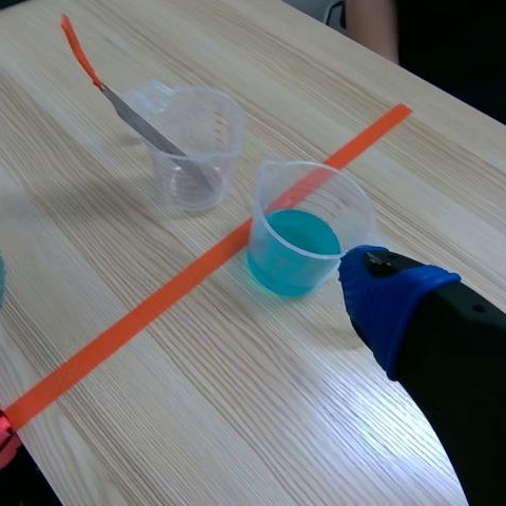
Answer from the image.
Does the cup at (313,213) fit in 6 cm of space side to side? Reply YES or NO.

NO.

Could you tell me how far apart the strip at (114,337) and the cup at (313,213) really are?

About 20.5 cm, straight-line.

What's the camera's distance to the cup at (313,213)?

Its depth is about 36.9 cm.

